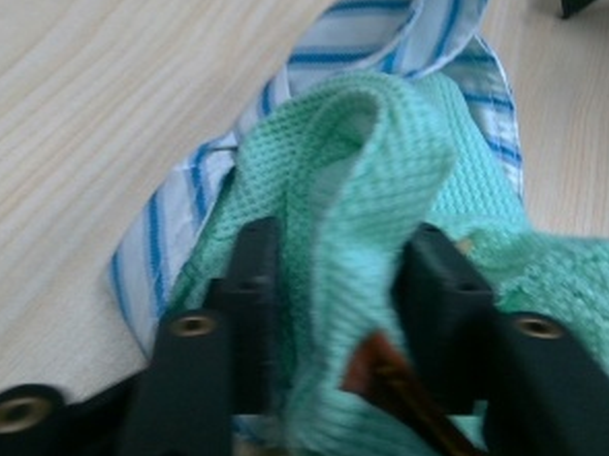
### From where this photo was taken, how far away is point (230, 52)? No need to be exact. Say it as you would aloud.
One hundred seventy-one millimetres

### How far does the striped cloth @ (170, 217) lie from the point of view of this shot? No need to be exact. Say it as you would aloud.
Ninety-seven millimetres

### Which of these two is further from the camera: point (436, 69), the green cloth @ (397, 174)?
Point (436, 69)

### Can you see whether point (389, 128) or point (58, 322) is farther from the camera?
Point (58, 322)

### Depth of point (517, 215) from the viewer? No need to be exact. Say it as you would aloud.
One hundred sixteen millimetres

